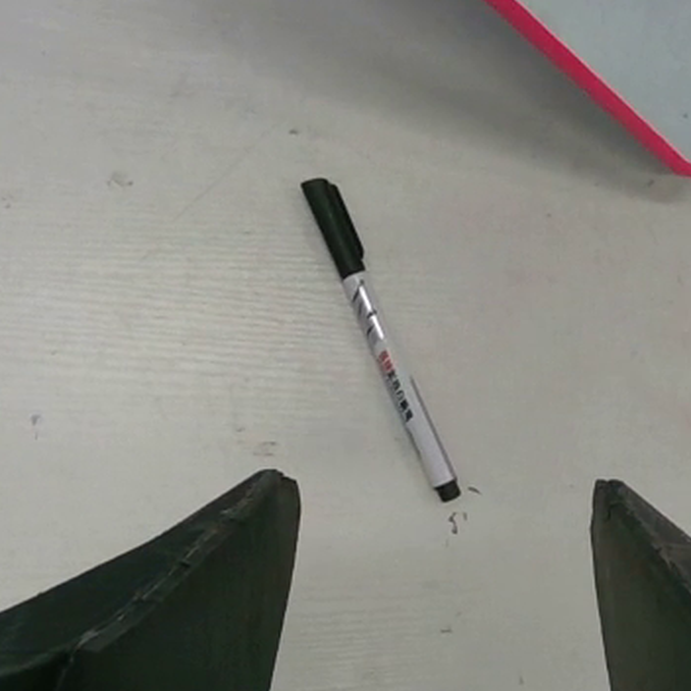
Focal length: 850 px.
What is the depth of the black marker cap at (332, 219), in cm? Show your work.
Real size: about 4.1 cm
Edges: (315, 179), (356, 272)
Size in the image = sqrt((356 - 315)^2 + (272 - 179)^2) = 102 px
Distance = focal length * real size / size in the image = 850 * 4.1 / 102 = 34.2 cm
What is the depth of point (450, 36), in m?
0.368
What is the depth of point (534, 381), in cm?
36.8
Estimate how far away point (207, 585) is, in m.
0.102
